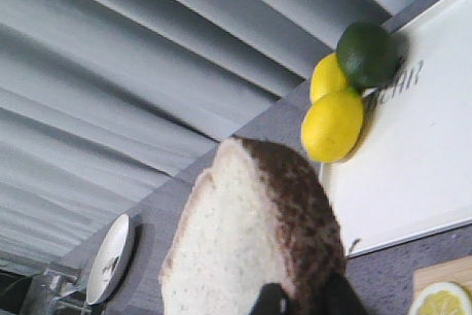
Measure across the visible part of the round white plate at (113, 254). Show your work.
Physical span ≈ 20.3 cm
Edge pixels: (91, 303), (130, 220)
Span in pixels = √((130 - 91)² + (303 - 220)²) = 92 px
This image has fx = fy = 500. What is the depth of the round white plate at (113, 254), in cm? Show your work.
Depth = focal length · physical span / span in pixels = 500 · 20.3 / 92 = 110.3 cm
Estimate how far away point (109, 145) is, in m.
1.038
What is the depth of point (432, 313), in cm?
37.3
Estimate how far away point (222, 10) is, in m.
0.693
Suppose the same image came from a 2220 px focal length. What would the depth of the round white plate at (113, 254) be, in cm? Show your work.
Depth = focal length · physical span / span in pixels = 2220 · 20.3 / 92 = 489.8 cm
